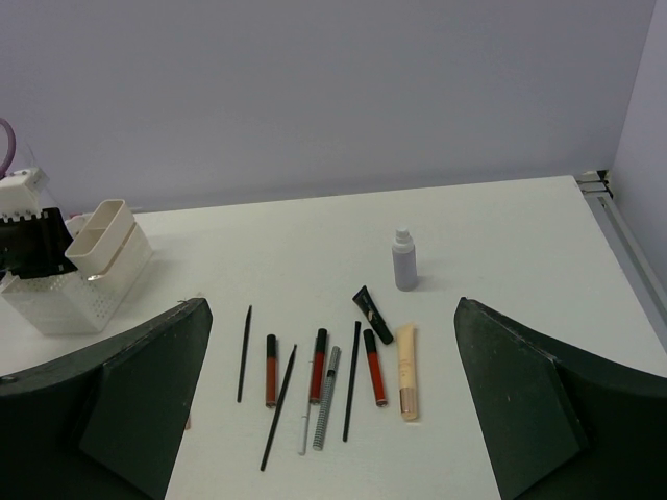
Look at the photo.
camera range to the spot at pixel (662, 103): 542 millimeters
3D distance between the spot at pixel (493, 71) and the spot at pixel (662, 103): 226 millimeters
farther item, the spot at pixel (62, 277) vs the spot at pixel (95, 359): the spot at pixel (62, 277)
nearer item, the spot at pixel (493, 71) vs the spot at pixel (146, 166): the spot at pixel (493, 71)
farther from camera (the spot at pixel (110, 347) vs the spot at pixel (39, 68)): the spot at pixel (39, 68)
